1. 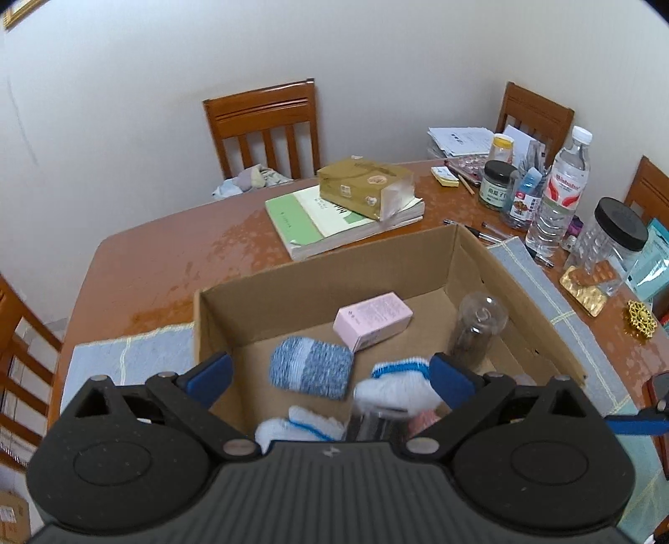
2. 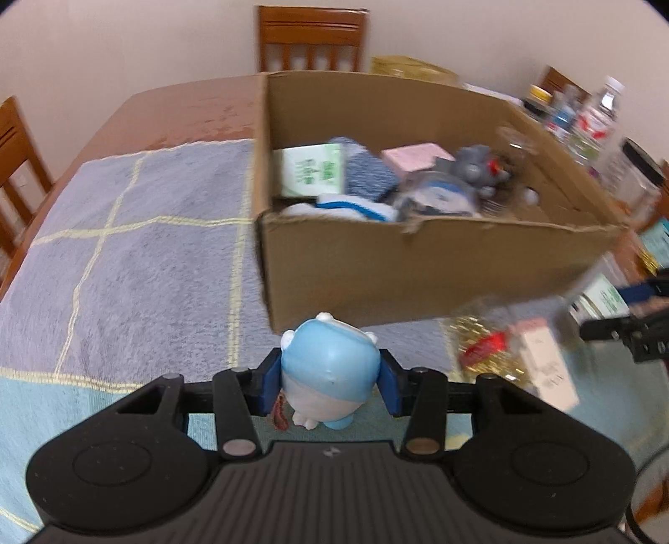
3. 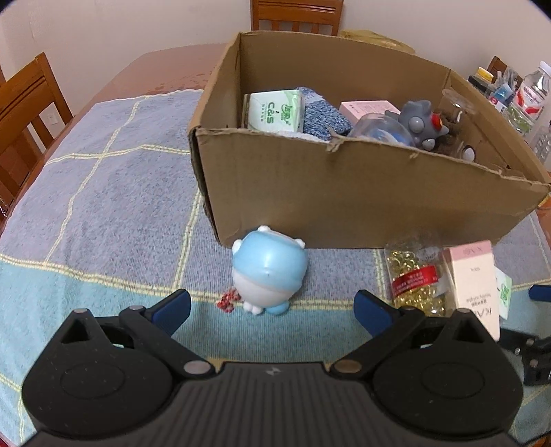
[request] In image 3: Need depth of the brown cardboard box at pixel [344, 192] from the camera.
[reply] approximately 13.2 cm
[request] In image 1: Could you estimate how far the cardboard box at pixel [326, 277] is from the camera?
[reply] approximately 31.6 cm
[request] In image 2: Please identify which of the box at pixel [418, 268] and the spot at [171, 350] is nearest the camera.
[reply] the box at pixel [418, 268]
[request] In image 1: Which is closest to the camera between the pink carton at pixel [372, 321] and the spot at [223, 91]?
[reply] the pink carton at pixel [372, 321]
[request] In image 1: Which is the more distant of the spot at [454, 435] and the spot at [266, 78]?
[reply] the spot at [266, 78]
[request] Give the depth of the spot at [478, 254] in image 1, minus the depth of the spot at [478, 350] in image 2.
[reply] 12.1 cm
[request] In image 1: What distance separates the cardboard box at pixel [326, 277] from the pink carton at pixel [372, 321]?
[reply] approximately 6.5 cm
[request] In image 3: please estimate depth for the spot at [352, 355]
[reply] approximately 6.5 cm
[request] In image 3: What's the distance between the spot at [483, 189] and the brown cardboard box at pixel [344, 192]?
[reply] approximately 9.8 cm
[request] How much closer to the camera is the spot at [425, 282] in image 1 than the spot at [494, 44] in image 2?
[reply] 55.0 cm
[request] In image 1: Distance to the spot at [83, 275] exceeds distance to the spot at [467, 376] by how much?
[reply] approximately 104.3 cm
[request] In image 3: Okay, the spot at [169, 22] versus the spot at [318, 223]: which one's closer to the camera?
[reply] the spot at [318, 223]
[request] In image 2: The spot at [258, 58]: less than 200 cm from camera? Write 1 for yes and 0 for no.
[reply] 1
